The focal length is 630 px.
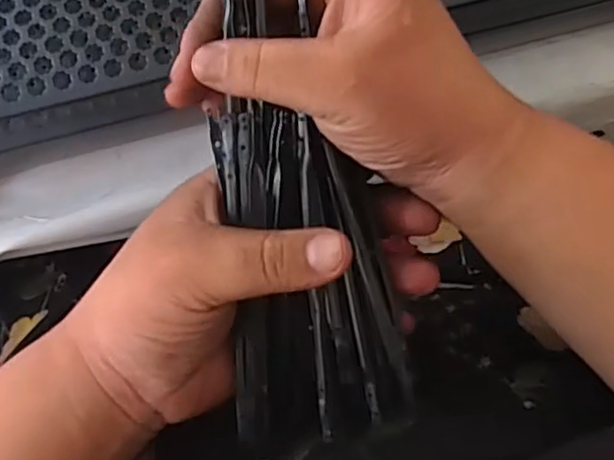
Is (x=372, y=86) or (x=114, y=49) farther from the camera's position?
(x=114, y=49)

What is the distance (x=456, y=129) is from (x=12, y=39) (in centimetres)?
20.7

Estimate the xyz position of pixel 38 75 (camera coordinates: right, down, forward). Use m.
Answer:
(-0.125, -0.072, 0.281)

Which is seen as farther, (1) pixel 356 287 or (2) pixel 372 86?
(1) pixel 356 287

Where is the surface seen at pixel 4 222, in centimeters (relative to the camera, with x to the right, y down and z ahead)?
(-16.7, -0.5, 34.4)

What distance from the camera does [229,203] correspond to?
0.24 m

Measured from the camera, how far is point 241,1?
224 millimetres

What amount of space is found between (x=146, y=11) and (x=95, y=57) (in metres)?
0.03

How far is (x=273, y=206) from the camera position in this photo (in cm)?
24.2

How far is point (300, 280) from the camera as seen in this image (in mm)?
217

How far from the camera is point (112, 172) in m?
0.35

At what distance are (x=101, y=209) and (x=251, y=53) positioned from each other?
171 mm

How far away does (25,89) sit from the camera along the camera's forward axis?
28.0 centimetres

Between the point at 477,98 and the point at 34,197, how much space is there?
0.25 m

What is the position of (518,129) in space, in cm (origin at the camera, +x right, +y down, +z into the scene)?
(7.4, -3.6, 22.3)

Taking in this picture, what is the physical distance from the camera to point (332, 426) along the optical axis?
27.2cm

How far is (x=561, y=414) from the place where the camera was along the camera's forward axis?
0.29 metres

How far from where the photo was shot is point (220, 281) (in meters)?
0.22

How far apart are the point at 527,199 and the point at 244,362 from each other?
12.7 cm

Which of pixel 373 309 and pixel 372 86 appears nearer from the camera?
pixel 372 86

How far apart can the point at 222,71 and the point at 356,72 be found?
0.05 metres
